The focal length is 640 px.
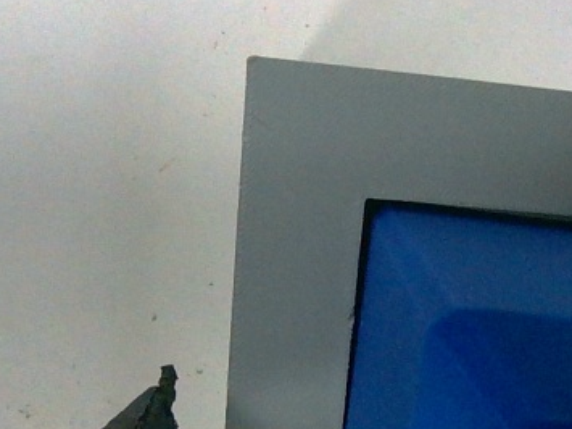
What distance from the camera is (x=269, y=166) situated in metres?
0.108

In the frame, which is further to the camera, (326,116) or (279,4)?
(279,4)

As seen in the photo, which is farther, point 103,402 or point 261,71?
point 103,402

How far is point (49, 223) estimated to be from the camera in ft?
0.629

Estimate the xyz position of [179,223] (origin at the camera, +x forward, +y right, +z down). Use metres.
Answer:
(0.190, -0.030, 0.003)

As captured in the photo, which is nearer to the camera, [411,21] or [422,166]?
[422,166]

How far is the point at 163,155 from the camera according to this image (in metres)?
0.189

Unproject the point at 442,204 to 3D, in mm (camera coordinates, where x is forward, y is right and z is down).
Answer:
(107, 26, -2)

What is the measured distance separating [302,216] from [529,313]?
5.3 cm

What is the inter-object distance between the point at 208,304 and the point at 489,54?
0.109 metres

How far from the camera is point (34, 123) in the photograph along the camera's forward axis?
189mm

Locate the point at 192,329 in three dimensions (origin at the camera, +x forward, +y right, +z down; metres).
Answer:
(0.194, -0.027, 0.034)

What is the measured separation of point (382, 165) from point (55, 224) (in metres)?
0.119

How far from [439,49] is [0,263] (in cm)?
14.0

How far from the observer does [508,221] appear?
10.9 centimetres

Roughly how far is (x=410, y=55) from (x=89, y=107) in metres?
0.091

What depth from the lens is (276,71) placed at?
0.106 m

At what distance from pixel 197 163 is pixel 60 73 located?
0.145 ft

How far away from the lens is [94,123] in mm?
188

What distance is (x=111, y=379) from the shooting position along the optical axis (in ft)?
0.645

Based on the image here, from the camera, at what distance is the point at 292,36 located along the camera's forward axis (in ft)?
0.601
